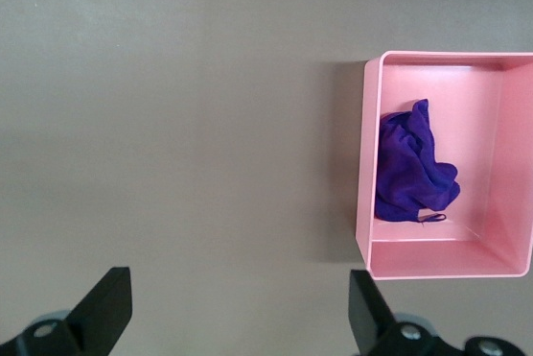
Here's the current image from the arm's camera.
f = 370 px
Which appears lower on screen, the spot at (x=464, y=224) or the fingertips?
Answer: the fingertips
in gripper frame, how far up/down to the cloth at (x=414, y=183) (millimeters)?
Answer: 46 millimeters down
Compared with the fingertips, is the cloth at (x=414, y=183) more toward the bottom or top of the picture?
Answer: top
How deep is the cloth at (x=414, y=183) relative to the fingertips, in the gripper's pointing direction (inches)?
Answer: 15.0 inches
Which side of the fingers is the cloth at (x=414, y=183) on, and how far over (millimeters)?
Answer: 231 millimeters right
